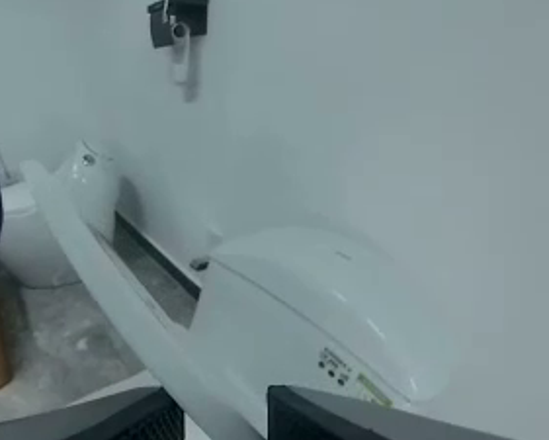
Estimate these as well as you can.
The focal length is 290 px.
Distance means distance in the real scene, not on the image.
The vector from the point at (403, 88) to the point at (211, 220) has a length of 68.0 cm.
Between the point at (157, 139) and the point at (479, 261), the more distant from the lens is the point at (157, 139).
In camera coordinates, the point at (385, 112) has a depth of 50.4 cm.
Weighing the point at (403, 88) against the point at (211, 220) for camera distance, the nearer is the point at (403, 88).
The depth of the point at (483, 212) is 43.2 cm.
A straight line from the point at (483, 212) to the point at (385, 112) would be 23.0 cm long.
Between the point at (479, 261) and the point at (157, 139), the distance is 107.0 cm.
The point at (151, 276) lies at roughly 129.9 cm from the camera.
